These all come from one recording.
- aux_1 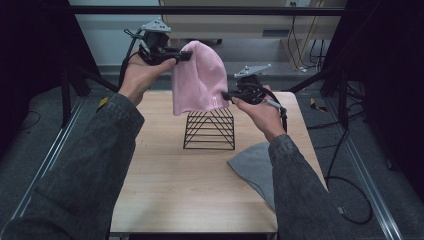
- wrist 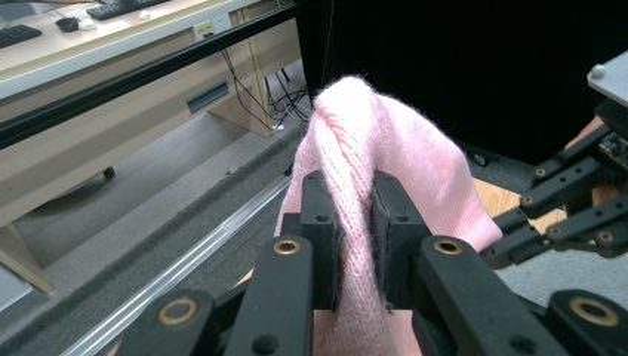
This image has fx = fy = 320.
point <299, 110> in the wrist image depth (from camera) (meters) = 1.9
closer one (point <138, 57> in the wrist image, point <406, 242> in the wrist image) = point <406, 242> in the wrist image
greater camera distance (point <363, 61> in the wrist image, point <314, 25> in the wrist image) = point <363, 61> in the wrist image
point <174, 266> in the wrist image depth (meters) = 1.2
